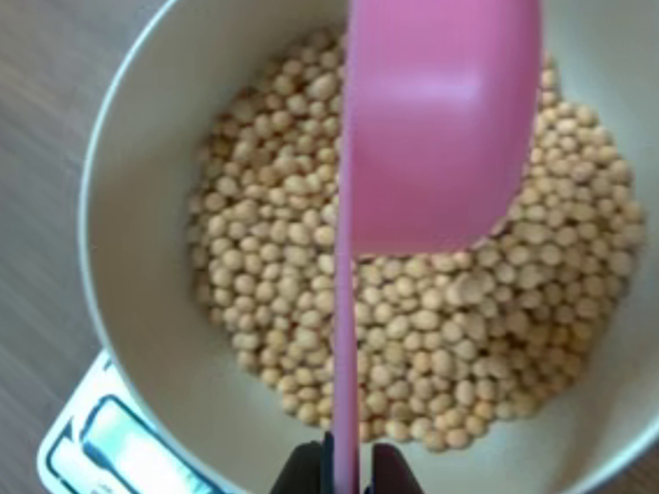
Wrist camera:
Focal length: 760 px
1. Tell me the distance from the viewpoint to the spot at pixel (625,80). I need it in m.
0.21
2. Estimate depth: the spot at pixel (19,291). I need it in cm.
32
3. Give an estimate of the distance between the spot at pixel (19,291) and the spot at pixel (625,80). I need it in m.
0.25
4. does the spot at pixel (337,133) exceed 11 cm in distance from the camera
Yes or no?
Yes.
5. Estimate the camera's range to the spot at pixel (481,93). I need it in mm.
118
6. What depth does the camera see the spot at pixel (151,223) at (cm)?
22
